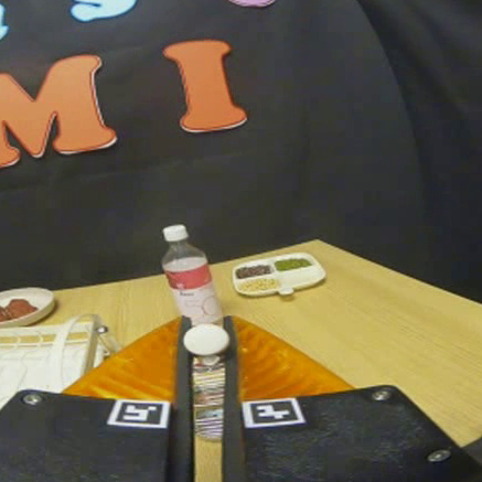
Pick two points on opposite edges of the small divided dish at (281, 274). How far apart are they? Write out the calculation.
Real size ≈ 15.2 cm
Edge pixels: (232, 285), (321, 266)
Size in the image = √((321 - 232)² + (285 - 266)²) = 91 px
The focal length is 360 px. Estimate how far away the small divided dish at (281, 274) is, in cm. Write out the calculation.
Depth = focal length · real size / size in the image = 360 · 15.2 / 91 = 60.1 cm
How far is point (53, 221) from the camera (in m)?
0.79
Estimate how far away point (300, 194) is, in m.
0.86
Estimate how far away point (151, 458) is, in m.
0.05
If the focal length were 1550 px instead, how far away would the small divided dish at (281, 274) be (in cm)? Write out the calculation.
Depth = focal length · real size / size in the image = 1550 · 15.2 / 91 = 258.9 cm
